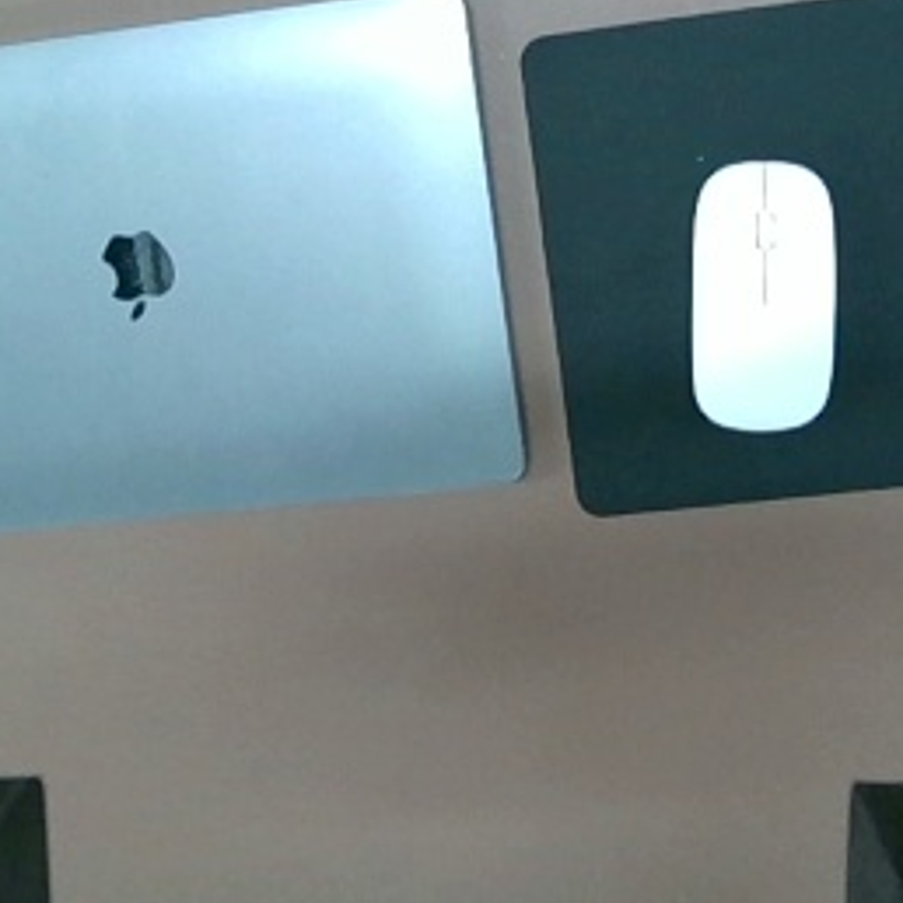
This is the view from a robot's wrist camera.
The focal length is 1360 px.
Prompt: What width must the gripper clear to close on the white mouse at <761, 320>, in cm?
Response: 5.8 cm

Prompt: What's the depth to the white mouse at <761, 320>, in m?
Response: 0.570 m

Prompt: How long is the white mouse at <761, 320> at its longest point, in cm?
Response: 11.5 cm

